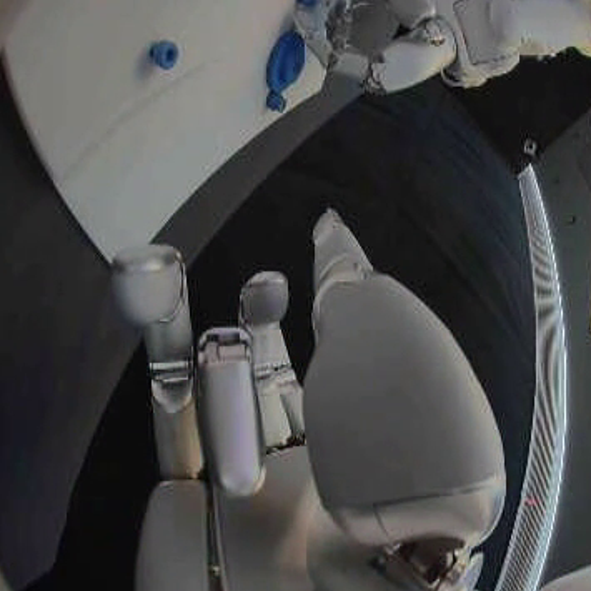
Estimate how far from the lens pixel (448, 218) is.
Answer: 94.9 cm
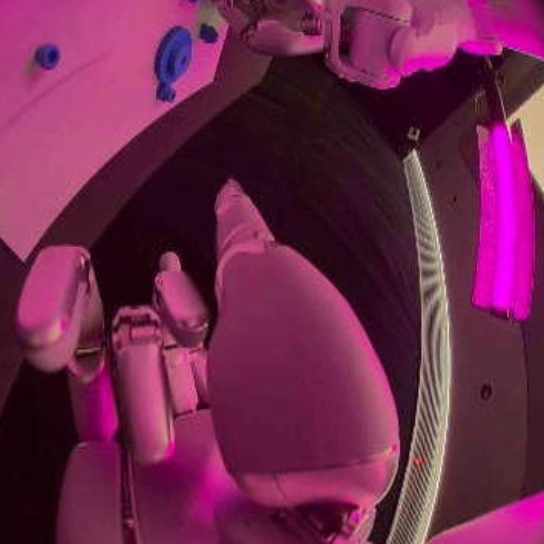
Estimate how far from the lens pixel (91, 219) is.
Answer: 21.4 cm
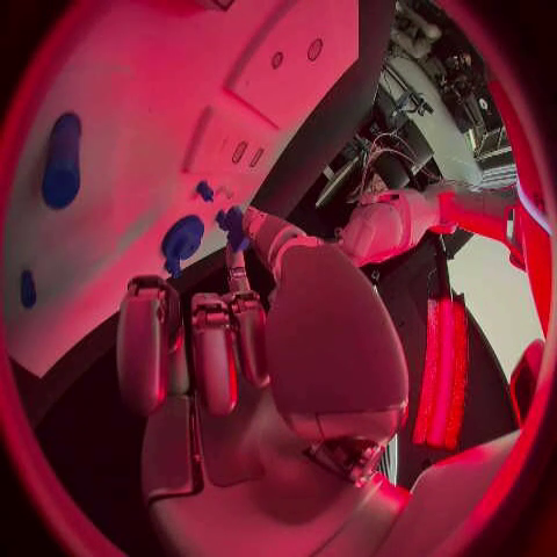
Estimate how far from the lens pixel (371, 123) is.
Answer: 40.5 cm
